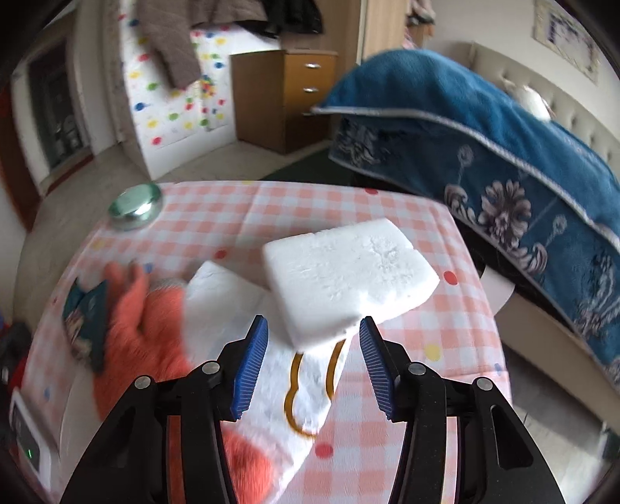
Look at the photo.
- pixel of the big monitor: big monitor not found
- the surface at (438, 285)/the surface at (396, 368) farther from lens: surface at (438, 285)
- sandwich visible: false
- depth to the surface at (216, 231) (m): 0.200
- white foam block pixel: (348, 279)
